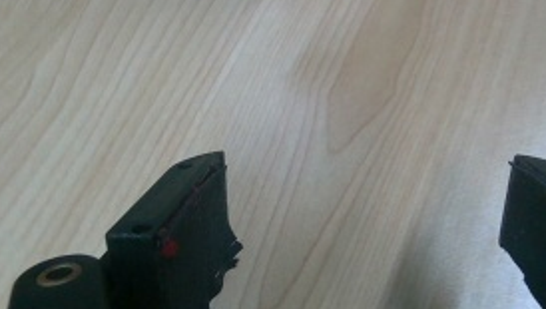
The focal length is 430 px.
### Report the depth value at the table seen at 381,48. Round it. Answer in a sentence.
The table seen at 381,48 appears at a camera distance of 7 inches.

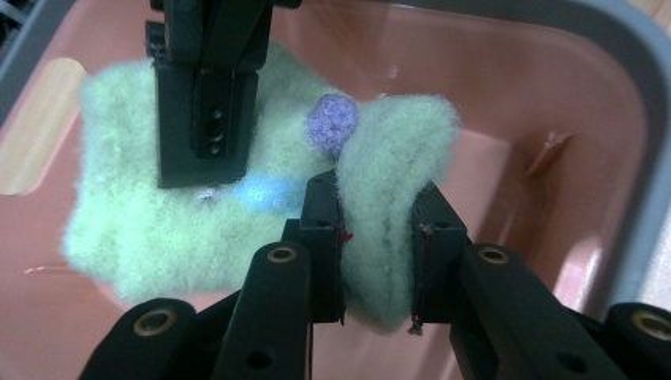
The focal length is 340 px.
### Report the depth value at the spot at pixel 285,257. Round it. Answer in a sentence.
The spot at pixel 285,257 appears at a camera distance of 3 inches.

